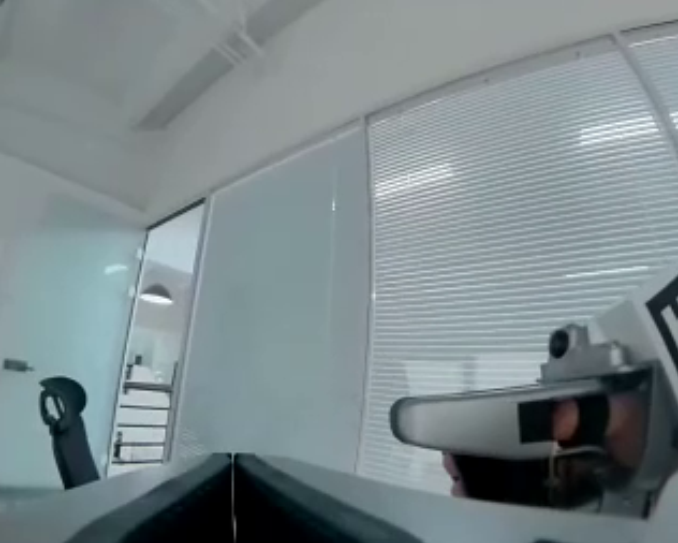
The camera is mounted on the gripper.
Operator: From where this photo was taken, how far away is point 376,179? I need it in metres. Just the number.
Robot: 1.387
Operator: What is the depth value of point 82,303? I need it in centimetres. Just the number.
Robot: 190.3
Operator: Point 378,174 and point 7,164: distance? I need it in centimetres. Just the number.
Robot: 253.2
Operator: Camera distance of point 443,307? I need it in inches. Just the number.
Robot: 43.8
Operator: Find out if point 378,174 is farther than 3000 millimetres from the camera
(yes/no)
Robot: no
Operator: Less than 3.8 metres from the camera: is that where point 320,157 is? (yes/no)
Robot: yes
